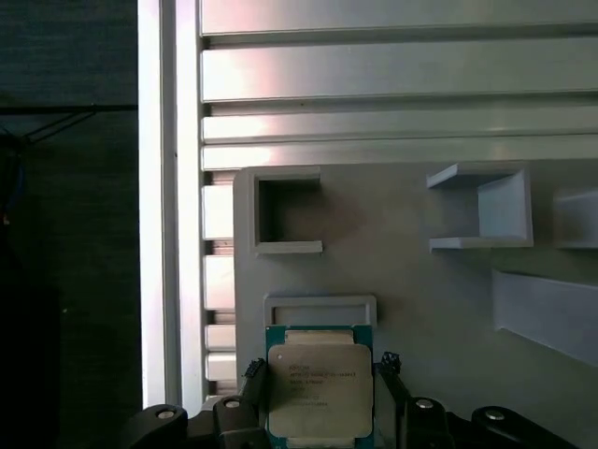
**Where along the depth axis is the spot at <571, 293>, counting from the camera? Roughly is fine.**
14cm

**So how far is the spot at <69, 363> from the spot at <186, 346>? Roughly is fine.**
108cm

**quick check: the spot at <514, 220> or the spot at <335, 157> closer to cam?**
the spot at <514, 220>

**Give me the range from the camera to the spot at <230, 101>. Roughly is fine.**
21cm

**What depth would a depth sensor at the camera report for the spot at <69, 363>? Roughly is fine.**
106cm

